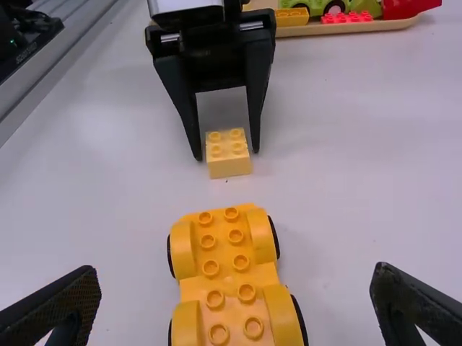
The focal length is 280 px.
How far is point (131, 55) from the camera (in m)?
0.39
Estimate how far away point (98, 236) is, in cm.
19.6
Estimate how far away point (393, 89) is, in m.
0.28
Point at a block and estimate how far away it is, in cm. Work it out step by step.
Location: (227, 151)
Edge pixels: (224, 131), (231, 176)
Apparent size = sqrt((231 - 224)**2 + (176 - 131)**2) = 46 px
Physical size ~ 3.7 cm
Depth = focal length * physical size / apparent size = 280 * 3.7 / 46 = 22.5 cm
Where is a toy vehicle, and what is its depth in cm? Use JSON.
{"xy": [224, 250], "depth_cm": 15.6}
